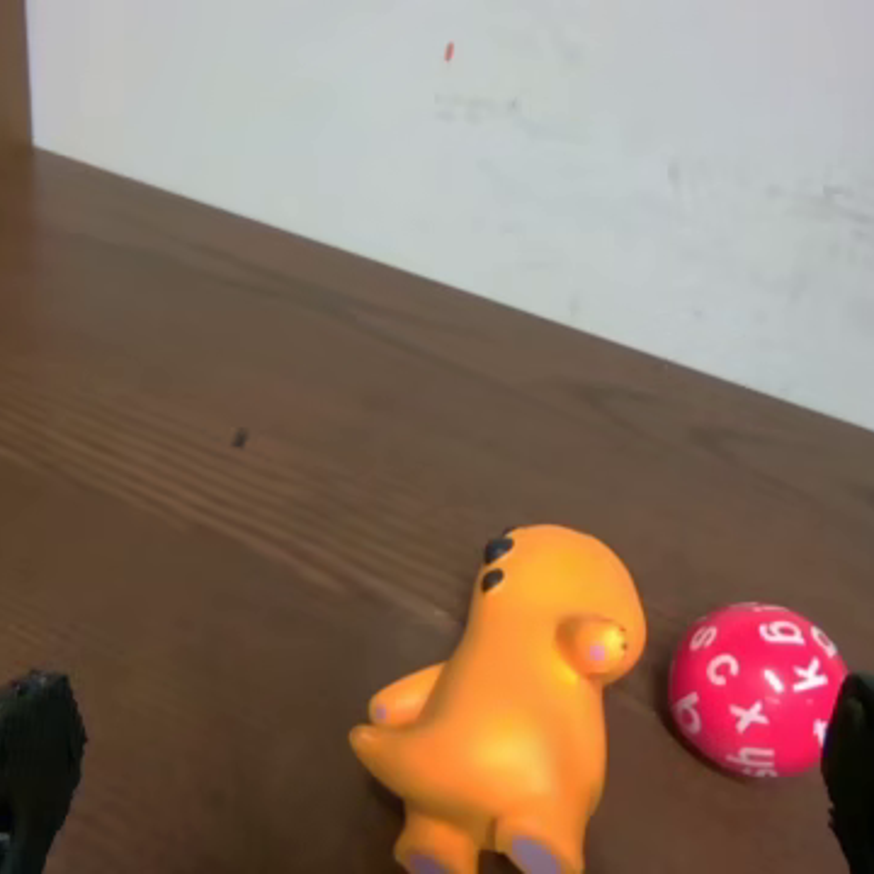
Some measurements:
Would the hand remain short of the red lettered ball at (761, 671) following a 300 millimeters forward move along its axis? No
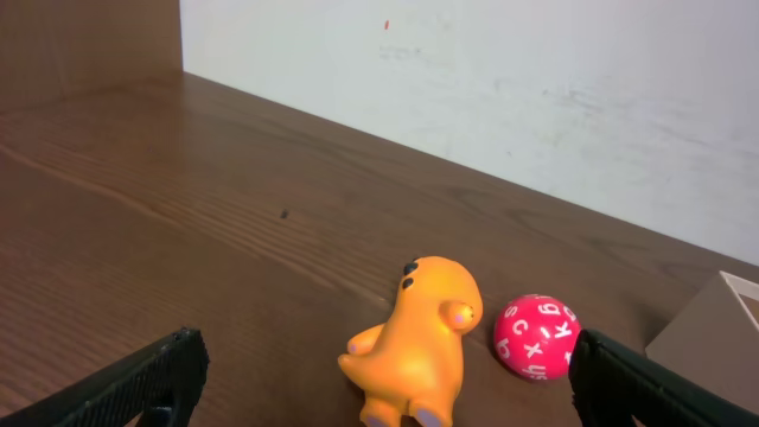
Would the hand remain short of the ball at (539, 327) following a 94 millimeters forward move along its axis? Yes
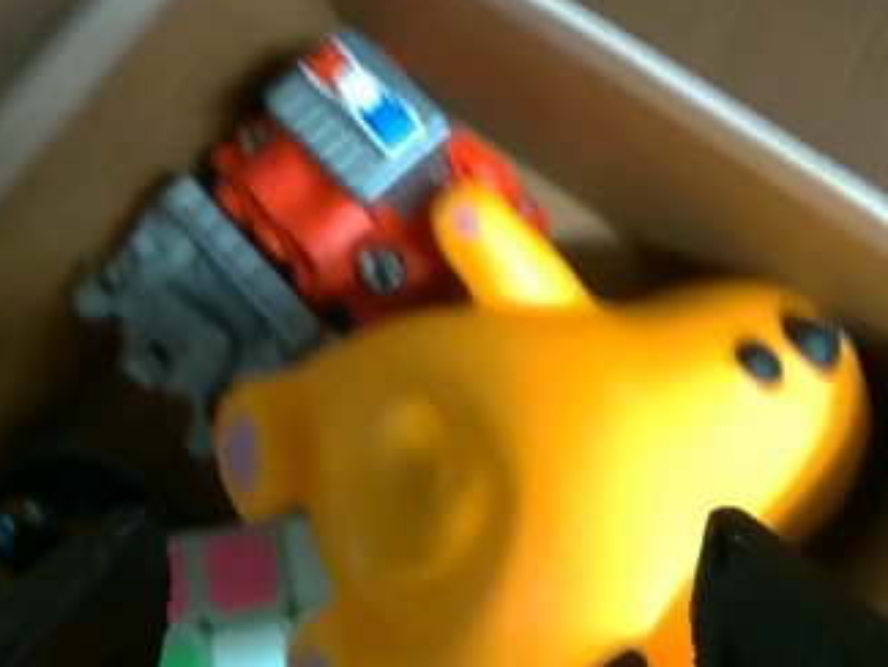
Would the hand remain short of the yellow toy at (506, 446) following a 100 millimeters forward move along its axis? No
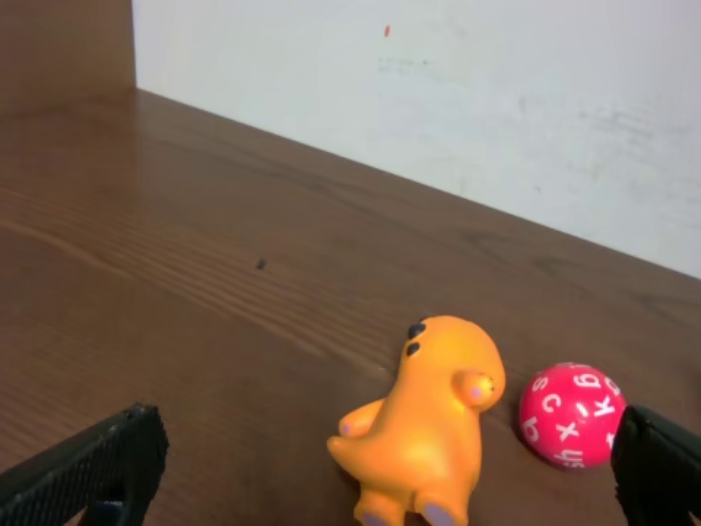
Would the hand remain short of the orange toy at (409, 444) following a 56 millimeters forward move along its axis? Yes
